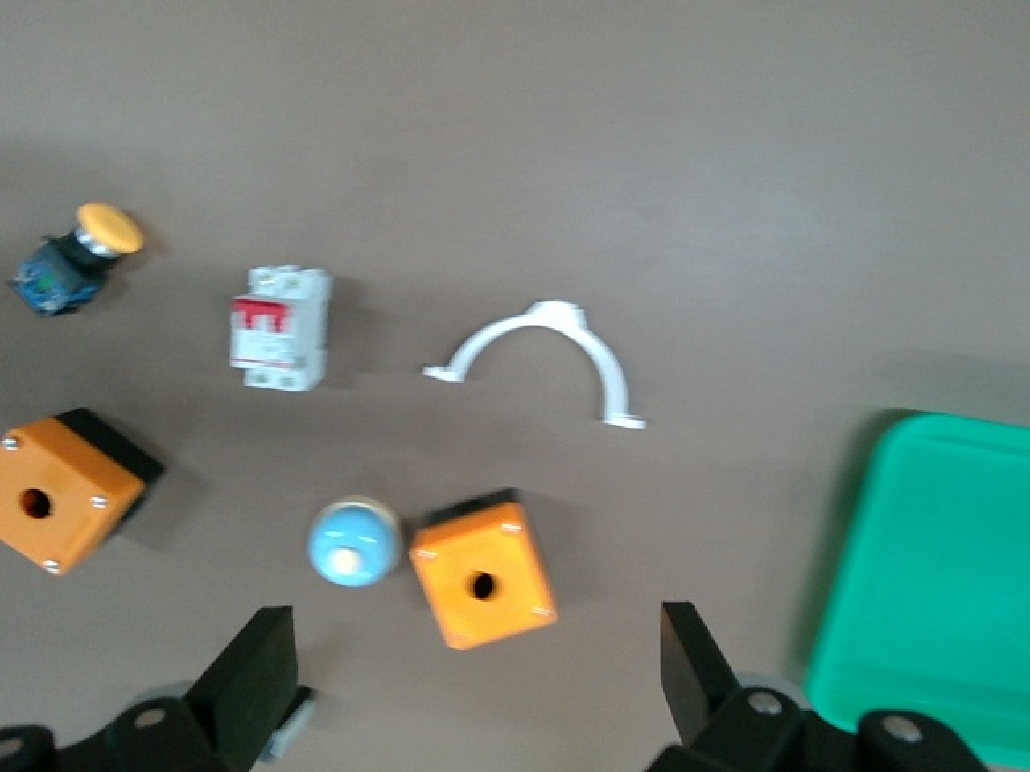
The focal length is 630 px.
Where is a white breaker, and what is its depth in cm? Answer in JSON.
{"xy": [277, 322], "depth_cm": 37.3}
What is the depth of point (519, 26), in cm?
40.1
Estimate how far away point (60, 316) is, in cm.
42.4
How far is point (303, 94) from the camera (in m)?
0.409
